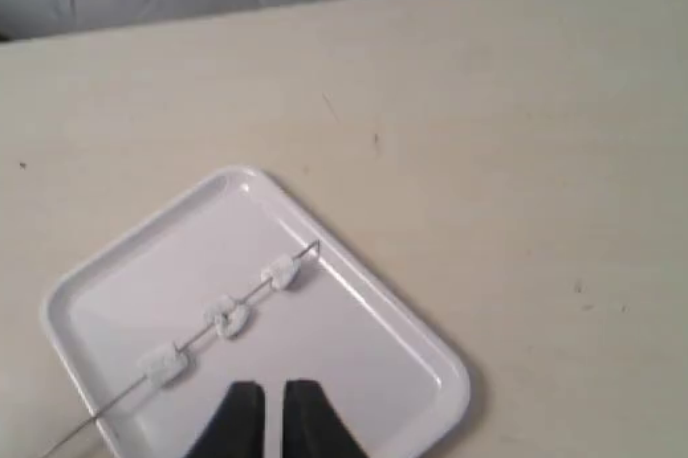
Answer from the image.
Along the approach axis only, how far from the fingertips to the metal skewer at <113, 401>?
10.4 inches
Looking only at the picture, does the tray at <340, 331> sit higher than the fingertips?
yes
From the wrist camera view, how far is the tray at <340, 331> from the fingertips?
11.7 inches
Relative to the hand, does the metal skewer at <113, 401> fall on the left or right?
left
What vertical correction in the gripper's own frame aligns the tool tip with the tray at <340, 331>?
down: 4.7 inches
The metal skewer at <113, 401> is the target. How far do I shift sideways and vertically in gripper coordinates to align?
left: 4.0 inches, down: 6.5 inches
